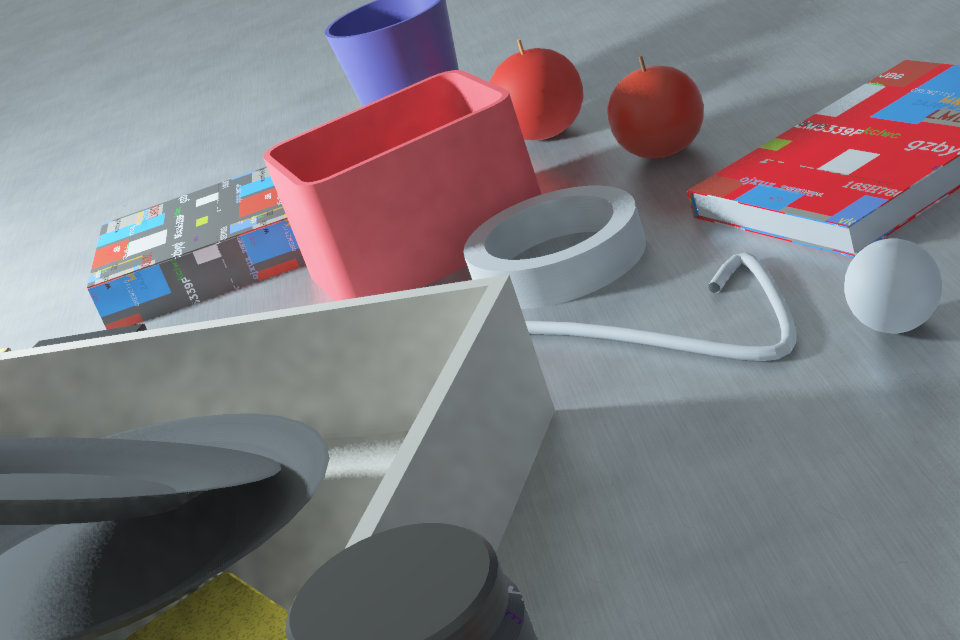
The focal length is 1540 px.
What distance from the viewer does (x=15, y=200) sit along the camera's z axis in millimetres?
1343

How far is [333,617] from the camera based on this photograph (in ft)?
1.53

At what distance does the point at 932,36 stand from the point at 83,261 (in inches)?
24.46

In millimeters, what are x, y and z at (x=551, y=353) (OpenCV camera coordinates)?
(37, 17, 790)

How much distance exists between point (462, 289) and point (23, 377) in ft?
0.84

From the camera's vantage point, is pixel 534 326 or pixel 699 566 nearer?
pixel 699 566

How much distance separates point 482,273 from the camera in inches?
33.53

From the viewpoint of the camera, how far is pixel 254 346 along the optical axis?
0.76 metres

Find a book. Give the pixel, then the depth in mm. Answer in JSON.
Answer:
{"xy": [848, 165], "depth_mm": 836}

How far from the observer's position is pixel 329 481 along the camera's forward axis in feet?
2.42

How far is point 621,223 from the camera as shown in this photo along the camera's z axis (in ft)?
2.77

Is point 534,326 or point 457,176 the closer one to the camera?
point 534,326

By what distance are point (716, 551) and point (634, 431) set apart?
4.19 inches

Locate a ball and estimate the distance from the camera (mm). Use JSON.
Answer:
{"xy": [893, 285], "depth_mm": 678}

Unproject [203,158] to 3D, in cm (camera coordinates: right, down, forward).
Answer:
(-22.9, -13.4, 128.0)

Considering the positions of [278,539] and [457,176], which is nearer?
[278,539]

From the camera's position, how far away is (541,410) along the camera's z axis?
0.72 m

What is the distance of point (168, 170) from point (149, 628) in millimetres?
718

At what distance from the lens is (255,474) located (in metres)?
0.66
